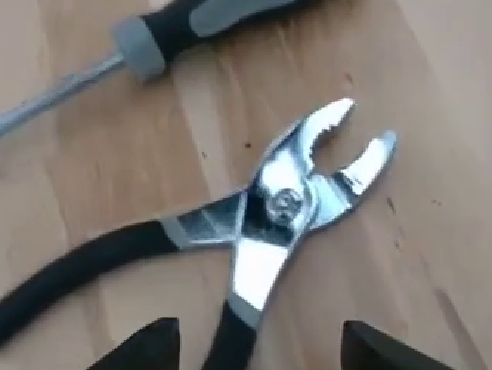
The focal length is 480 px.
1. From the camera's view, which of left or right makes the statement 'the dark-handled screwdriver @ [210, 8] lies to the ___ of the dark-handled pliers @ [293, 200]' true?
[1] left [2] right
1
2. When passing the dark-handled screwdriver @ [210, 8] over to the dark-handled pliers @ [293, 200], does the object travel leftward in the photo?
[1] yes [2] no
2
